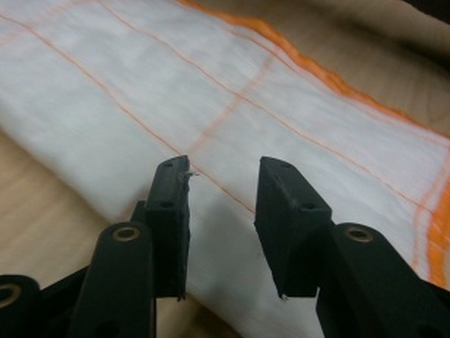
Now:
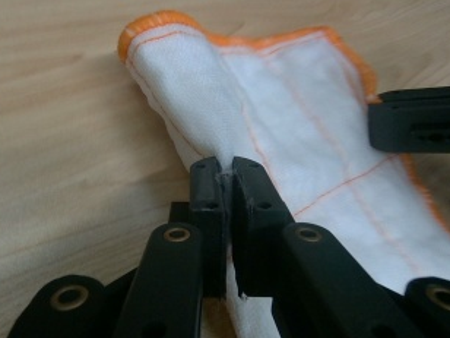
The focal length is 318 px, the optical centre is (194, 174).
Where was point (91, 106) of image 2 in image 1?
out of view
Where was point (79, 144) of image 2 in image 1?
out of view
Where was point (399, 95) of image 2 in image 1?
moved
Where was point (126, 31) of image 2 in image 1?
out of view
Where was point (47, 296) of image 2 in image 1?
on the gripper
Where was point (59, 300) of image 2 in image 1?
on the gripper
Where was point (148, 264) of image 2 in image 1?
on the gripper
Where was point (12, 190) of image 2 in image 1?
out of view
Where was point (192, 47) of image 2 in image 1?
out of view
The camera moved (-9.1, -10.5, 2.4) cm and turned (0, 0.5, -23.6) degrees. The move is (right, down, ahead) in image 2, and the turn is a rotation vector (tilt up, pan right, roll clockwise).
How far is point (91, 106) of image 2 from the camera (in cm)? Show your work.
In image 1: out of view, so can't triangulate
Depth: about 13.0 cm
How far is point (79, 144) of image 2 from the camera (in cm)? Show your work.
In image 1: out of view, so can't triangulate
Depth: about 12.1 cm
